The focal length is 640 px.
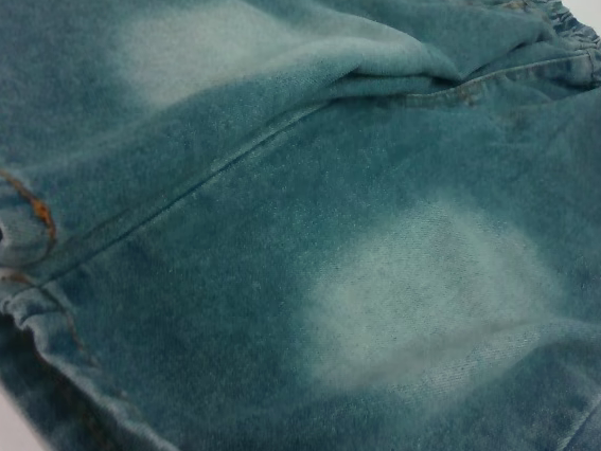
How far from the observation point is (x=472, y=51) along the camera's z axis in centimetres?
41.6

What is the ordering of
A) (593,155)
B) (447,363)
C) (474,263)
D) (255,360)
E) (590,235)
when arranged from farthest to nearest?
(593,155) → (590,235) → (474,263) → (447,363) → (255,360)

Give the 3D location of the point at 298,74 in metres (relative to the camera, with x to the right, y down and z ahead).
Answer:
(-0.001, -0.064, 0.276)

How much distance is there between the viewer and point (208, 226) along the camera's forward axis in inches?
9.87

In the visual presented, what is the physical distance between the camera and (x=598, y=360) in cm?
29.8

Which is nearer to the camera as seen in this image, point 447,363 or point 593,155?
point 447,363

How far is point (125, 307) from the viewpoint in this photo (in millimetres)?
216

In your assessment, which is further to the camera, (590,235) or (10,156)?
(590,235)

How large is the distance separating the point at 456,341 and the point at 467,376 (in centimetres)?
1.6

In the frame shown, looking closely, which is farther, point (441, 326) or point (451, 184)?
point (451, 184)

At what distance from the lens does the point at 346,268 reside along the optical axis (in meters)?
0.272

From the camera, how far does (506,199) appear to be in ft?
1.151

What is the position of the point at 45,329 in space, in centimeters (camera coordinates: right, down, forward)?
(-7.9, 3.2, 19.9)

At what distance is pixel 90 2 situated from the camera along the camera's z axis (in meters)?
0.302

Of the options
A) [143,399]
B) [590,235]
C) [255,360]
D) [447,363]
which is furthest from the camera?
[590,235]

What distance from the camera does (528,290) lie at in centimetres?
31.5

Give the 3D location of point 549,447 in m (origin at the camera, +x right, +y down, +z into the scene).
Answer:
(0.098, 0.087, 0.258)

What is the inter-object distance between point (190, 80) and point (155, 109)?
0.087 feet

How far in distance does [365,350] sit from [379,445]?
1.46 inches

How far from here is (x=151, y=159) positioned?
22.3 centimetres

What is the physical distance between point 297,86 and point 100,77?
0.084 m

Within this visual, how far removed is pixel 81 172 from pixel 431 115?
0.213 meters

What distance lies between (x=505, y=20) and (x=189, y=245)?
29.8 cm
